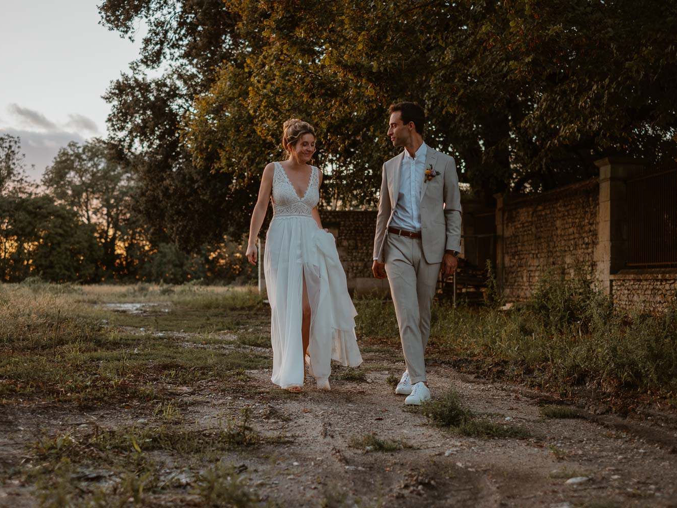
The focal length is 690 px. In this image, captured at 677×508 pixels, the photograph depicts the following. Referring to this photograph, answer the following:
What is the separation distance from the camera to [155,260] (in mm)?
54203

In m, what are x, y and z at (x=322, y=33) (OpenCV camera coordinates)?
(-0.26, -3.53, 11.05)

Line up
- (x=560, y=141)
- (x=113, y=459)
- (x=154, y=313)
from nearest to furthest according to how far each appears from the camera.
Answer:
(x=113, y=459) < (x=560, y=141) < (x=154, y=313)

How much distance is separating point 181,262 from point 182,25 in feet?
118

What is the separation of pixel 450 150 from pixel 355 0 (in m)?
5.41

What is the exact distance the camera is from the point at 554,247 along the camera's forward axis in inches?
593

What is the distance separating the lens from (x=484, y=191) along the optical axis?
62.2ft

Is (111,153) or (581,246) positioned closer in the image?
(581,246)

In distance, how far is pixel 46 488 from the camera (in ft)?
9.30

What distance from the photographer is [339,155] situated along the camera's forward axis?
17516 millimetres

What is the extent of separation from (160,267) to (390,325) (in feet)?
146

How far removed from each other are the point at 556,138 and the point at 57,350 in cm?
854

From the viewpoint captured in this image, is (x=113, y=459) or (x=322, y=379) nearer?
(x=113, y=459)

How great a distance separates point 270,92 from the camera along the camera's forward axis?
13522 millimetres

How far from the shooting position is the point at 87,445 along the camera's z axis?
3.63 m

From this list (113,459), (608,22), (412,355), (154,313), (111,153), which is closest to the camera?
(113,459)

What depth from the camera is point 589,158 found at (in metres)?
16.4

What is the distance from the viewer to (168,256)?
5417 cm

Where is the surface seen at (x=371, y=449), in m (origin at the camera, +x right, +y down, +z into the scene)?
(0.18, 1.07, 3.80)

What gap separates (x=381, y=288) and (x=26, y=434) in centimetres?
1956

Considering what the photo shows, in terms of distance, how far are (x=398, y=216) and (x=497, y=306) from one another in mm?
9535

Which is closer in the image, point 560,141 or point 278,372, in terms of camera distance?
point 278,372

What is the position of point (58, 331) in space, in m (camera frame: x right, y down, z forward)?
(-3.74, 1.04, 9.23)
